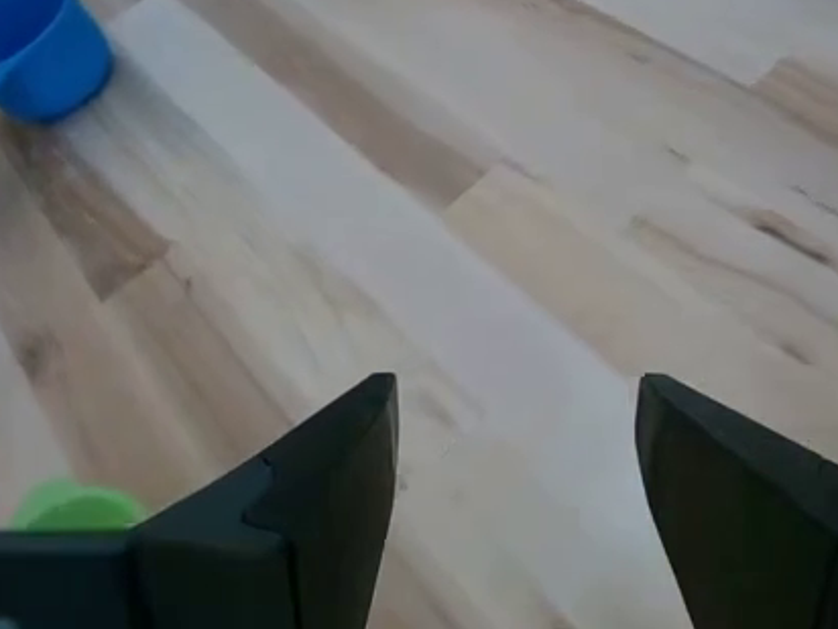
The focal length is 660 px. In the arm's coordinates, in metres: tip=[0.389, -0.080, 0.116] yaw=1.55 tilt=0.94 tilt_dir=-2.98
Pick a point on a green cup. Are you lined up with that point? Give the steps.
Green cup: at (64, 507)
Going straight down, the gripper lands at: (585, 550)
Gap right in the picture ~ -0.167 m
Gap up in the picture ~ 0.013 m
Picture right, in the arm's axes = (cos(yaw), sin(yaw)) = (cos(1.55), sin(1.55)) = (0.021, 1.000)
Picture up, in the arm's axes = (-sin(yaw), cos(yaw)) = (-1.000, 0.021)
Move = gap right * picture right + gap up * picture up = -0.167 * (0.021, 1.000) + 0.013 * (-1.000, 0.021) = (-0.017, -0.167) m
Target = tip + move = (0.389, -0.080) + (-0.017, -0.167) = (0.372, -0.247) m
Distance to move = sqrt((-0.017)**2 + (-0.167)**2) = 0.168 m
Lined up (within 0.02 m)? 0.168 >= 0.02, so no
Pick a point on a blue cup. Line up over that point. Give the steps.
Blue cup: at (23, 51)
Going straight down, the gripper lands at: (585, 550)
Gap right in the picture ~ -0.253 m
Gap up in the picture ~ 0.238 m
Picture right, in the arm's axes = (cos(yaw), sin(yaw)) = (cos(1.55), sin(1.55)) = (0.021, 1.000)
Picture up, in the arm's axes = (-sin(yaw), cos(yaw)) = (-1.000, 0.021)
Move = gap right * picture right + gap up * picture up = -0.253 * (0.021, 1.000) + 0.238 * (-1.000, 0.021) = (-0.243, -0.248) m
Target = tip + move = (0.389, -0.080) + (-0.243, -0.248) = (0.146, -0.328) m
Distance to move = sqrt((-0.243)**2 + (-0.248)**2) = 0.347 m
Lined up before the move (within 0.02 m)? 0.347 >= 0.02, so no
